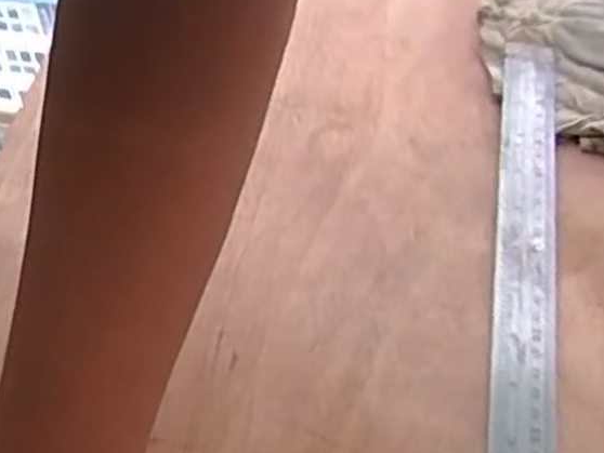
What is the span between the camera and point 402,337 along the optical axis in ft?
1.215

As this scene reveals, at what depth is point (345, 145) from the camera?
45.3 centimetres

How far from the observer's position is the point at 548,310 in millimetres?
376

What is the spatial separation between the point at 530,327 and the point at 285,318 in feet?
0.362

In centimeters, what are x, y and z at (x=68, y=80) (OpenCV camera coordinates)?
(-8.5, -5.3, 29.3)

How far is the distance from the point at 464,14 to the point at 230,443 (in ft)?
1.043

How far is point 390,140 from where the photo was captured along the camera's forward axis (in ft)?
1.488

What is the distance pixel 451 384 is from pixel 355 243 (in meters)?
0.090

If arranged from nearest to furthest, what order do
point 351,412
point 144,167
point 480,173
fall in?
point 144,167 → point 351,412 → point 480,173

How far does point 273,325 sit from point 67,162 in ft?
0.432

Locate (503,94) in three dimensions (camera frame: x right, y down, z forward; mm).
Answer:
(111, -72, 475)

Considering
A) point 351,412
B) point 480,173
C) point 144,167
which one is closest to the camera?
point 144,167

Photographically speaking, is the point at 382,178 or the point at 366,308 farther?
the point at 382,178

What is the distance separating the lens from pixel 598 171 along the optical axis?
437 millimetres

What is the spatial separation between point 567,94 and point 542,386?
0.189 m

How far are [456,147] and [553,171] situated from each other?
5.1cm

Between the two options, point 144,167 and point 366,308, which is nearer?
point 144,167

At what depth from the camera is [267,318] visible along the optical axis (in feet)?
1.237

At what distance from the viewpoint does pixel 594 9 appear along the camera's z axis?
0.506m

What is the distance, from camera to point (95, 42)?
0.920ft

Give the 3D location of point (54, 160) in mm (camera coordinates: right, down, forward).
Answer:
(-92, -24, 295)

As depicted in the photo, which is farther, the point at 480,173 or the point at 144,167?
the point at 480,173

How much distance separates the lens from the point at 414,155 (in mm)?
445
